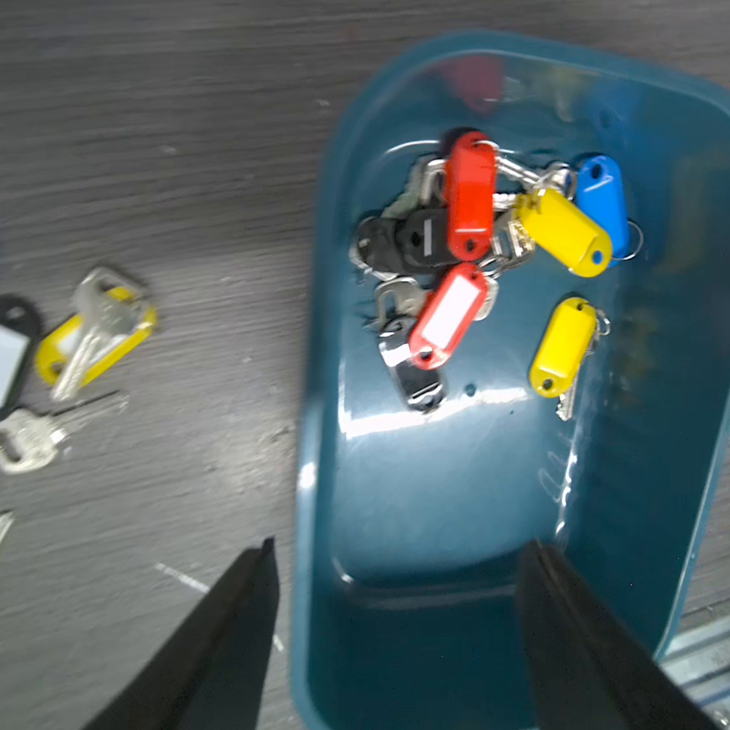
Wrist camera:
Relative to where the hand is now, is the red-tagged key seen at x=446, y=318 left or right?
Right, no doubt.

With depth held fixed, what translation aligns the gripper with the black tag seen at x=4, y=337? I need it in centimetres. Roughly is fine.
14 centimeters left and 1 centimeter up, roughly.

From the tips of the fingers, how far forward along the approach axis is the black tag seen at x=4, y=337? I need it in centimetres. Roughly is fine.
Still 8 centimeters.

Distance from the jaw tips to the red-tagged key seen at x=446, y=318 along the approach axis? I need it in centimetres. Roughly is fine.
Something like 11 centimeters.

